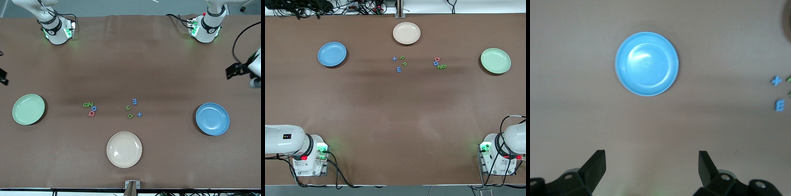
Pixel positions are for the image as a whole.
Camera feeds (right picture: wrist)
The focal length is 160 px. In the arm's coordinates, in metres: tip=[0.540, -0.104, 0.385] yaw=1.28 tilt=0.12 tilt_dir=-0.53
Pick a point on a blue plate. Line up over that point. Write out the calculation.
Blue plate: at (647, 64)
Going straight down, the gripper lands at: (662, 95)
Error right in the image ≈ -0.047 m
Error up in the image ≈ 0.105 m
Image right, in the arm's axes = (cos(yaw), sin(yaw)) = (cos(1.28), sin(1.28)) = (0.287, 0.958)
Image up, in the arm's axes = (-sin(yaw), cos(yaw)) = (-0.958, 0.287)
Move = error right × image right + error up × image up = -0.047 × (0.287, 0.958) + 0.105 × (-0.958, 0.287) = (-0.114, -0.015) m
Target = tip + move = (0.540, -0.104) + (-0.114, -0.015) = (0.426, -0.119) m
Distance to move = √((-0.114)² + (-0.015)²) = 0.115 m
Lined up to begin with (within 0.02 m)? 0.115 ≥ 0.02, so no
